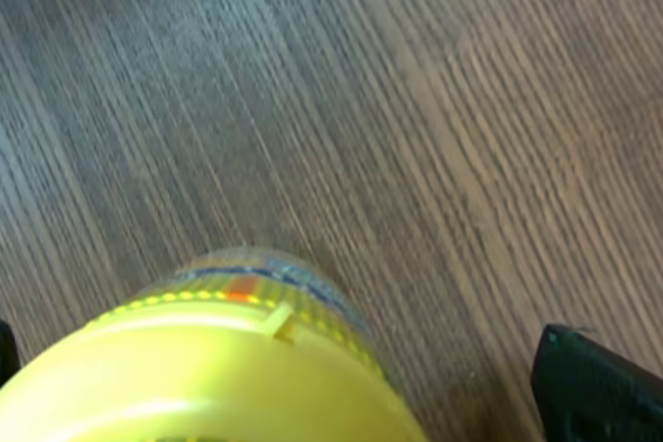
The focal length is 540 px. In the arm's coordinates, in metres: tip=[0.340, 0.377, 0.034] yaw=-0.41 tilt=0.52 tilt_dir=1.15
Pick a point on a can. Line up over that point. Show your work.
Can: pixel (226, 366)
Going straight down, the gripper lands at: (274, 301)
Error right in the picture: about -0.004 m
Error up in the picture: about 0.010 m (measured in the arm's xy plane; from this camera angle, the point appears below the landing spot)
Picture right, in the arm's axes = (cos(yaw), sin(yaw)) = (cos(-0.41), sin(-0.41)) = (0.917, -0.399)
Picture up, in the arm's axes = (-sin(yaw), cos(yaw)) = (0.399, 0.917)
Move = error right * picture right + error up * picture up = -0.004 * (0.917, -0.399) + 0.010 * (0.399, 0.917) = (0.000, 0.011) m
New position = tip + move = (0.340, 0.377) + (0.000, 0.011) = (0.340, 0.388) m
Distance to move = sqrt(0.000^2 + 0.011^2) = 0.011 m
Lined up before moving (within 0.02 m)? 0.011 < 0.02, so yes
